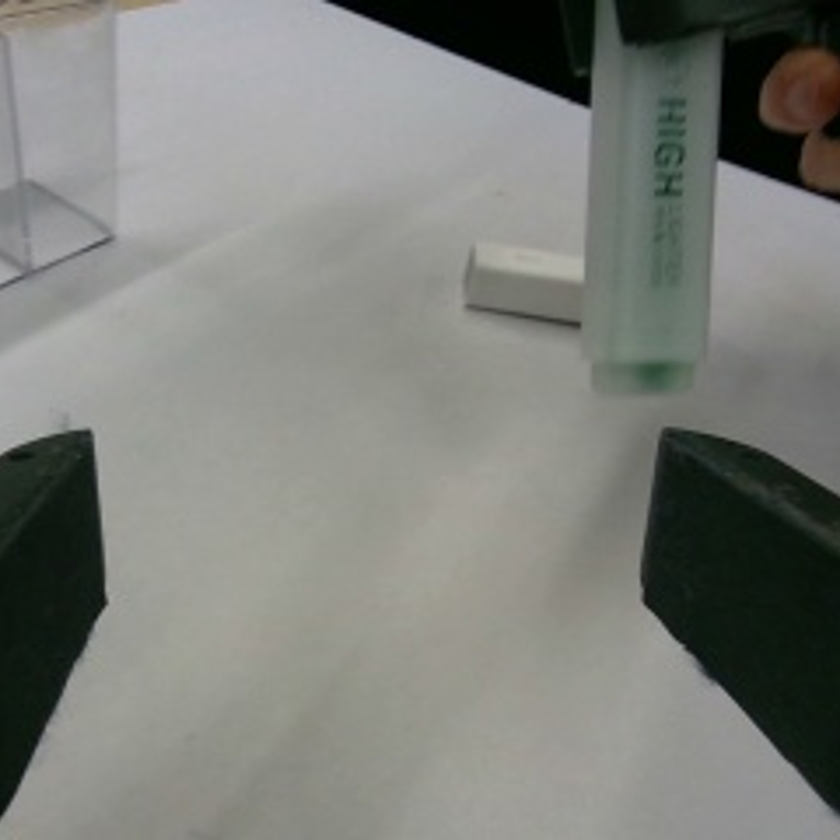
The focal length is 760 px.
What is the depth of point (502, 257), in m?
0.29
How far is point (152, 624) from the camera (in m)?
0.18
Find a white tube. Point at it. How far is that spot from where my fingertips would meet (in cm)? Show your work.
Where the fingertips would meet: at (379, 471), depth ≈ 11.4 cm
White tube: at (656, 82), depth ≈ 14.7 cm
Ahead = object depth - fingertip depth = 14.7 - 11.4 = 3.3 cm
Right of the fingertips ≈ 5.7 cm
Down from the fingertips ≈ -7.3 cm
Straight-line distance = √(ahead² + right² + down²) = √(3.3² + 5.7² + (-7.3)²) = 9.8 cm
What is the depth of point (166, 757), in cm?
15.8
